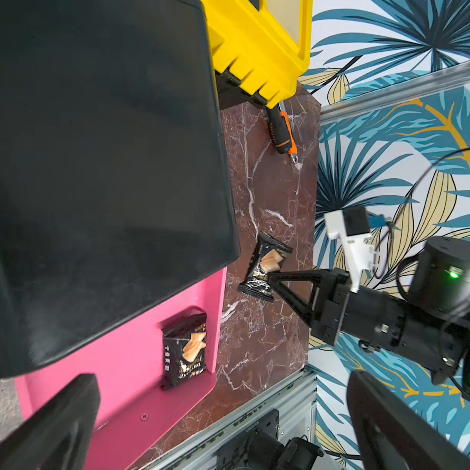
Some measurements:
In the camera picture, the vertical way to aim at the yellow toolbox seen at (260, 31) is up.
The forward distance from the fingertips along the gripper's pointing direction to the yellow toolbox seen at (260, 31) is 258 mm.
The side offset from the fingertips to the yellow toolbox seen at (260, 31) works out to 39 mm right.
